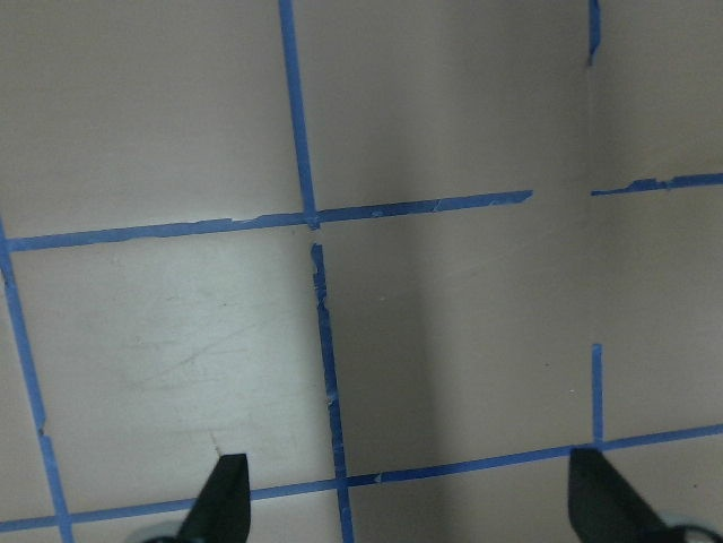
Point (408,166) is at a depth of 17 inches.
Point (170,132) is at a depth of 16 inches.
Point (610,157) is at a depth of 17 inches.
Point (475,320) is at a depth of 18 inches.
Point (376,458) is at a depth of 18 inches.
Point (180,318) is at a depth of 17 inches.
